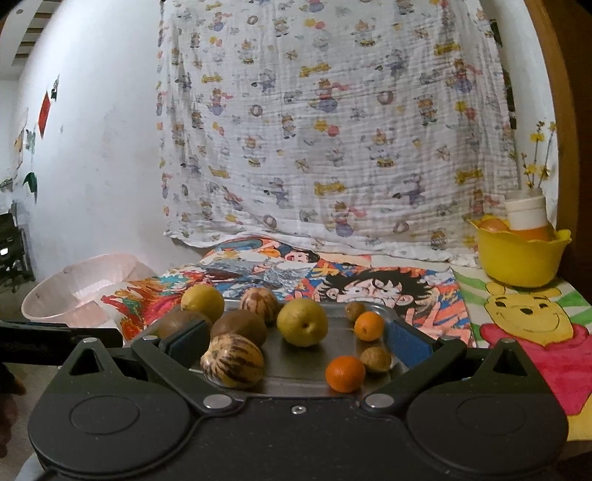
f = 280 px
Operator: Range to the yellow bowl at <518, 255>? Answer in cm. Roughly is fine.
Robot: About 34 centimeters.
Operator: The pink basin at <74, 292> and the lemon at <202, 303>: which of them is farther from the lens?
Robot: The pink basin, it's more distant.
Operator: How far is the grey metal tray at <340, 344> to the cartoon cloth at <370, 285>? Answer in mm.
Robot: Close to 168 millimeters.
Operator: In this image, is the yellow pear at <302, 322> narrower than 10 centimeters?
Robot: Yes.
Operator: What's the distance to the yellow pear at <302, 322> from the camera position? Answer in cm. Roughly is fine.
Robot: I'd say 27 centimeters.
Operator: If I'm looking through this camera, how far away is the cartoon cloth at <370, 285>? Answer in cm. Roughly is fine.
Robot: Around 44 centimeters.
